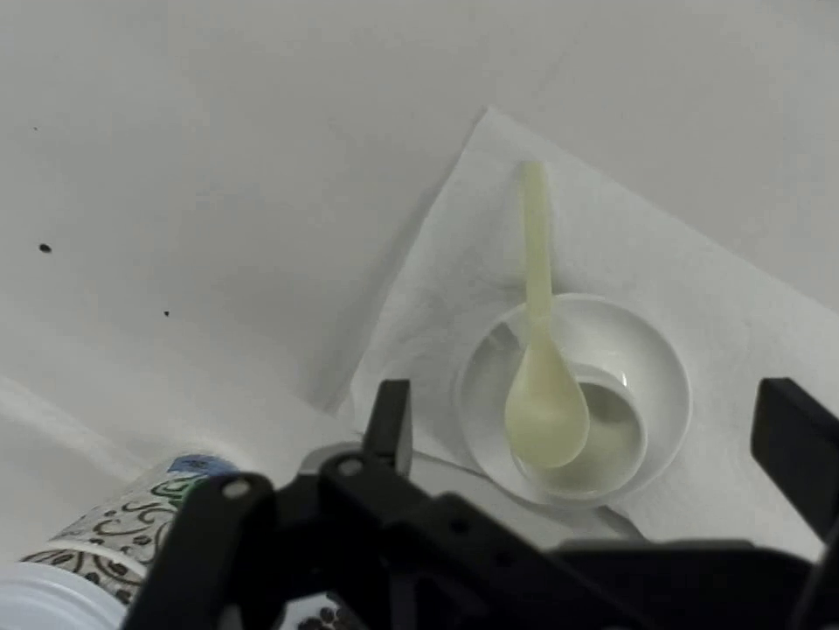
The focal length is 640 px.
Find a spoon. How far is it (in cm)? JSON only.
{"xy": [544, 408], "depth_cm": 27.7}
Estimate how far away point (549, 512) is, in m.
0.37
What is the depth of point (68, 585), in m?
0.25
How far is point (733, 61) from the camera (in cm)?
29.4
